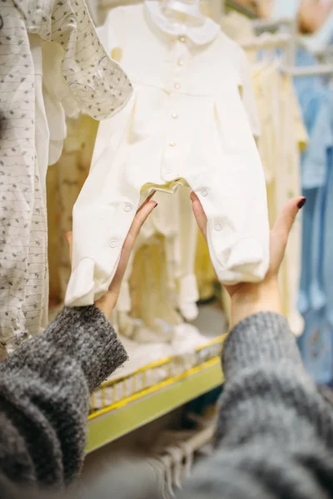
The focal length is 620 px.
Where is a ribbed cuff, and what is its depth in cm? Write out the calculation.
Position in the image: (88, 342)
Opposite edges: (62, 310), (112, 372)
Apparent size = √((112 − 62)² + (372 − 310)²) = 80 px
Real size ≈ 10.0 cm
Distance = focal length × real size ÷ apparent size = 620 × 10.0 ÷ 80 = 77.5 cm
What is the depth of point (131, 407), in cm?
111.1
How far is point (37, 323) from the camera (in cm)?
87.4
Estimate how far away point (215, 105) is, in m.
0.982
